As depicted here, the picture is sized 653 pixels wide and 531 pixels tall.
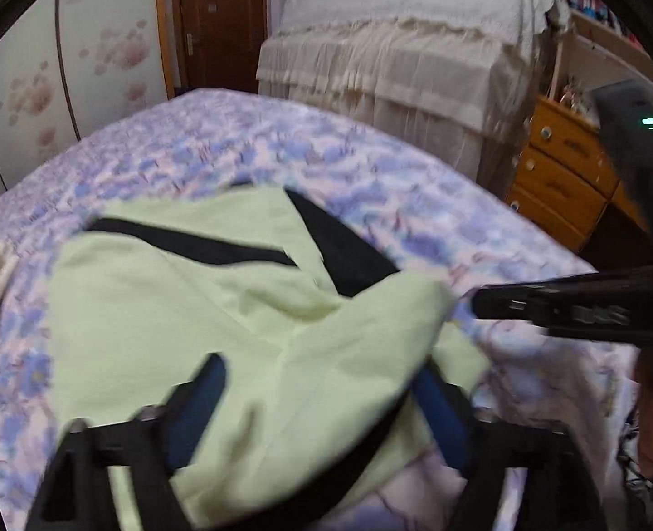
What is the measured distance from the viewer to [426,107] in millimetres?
783

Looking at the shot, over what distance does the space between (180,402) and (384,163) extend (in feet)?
1.26

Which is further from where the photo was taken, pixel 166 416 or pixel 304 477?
pixel 304 477

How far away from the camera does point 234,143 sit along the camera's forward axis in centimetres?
44.4

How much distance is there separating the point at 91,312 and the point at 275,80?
5.098 ft

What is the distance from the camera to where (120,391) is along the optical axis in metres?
0.12

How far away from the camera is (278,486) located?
0.09 meters

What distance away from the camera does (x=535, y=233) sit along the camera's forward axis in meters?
0.28

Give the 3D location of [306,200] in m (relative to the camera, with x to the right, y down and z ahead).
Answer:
(-0.020, -0.066, 0.275)

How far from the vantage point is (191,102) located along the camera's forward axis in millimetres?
786

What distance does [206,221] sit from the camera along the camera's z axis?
0.25 m

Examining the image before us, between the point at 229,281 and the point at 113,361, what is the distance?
10.4 centimetres

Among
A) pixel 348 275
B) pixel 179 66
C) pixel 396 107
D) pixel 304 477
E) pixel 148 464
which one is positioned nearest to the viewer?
pixel 148 464

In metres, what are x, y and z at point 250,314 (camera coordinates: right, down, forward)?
(-0.050, 0.032, 0.178)

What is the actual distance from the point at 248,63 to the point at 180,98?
1780 millimetres

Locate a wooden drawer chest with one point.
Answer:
[562,176]

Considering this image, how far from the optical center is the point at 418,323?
12.0 centimetres

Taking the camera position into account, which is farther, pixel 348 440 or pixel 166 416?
pixel 348 440
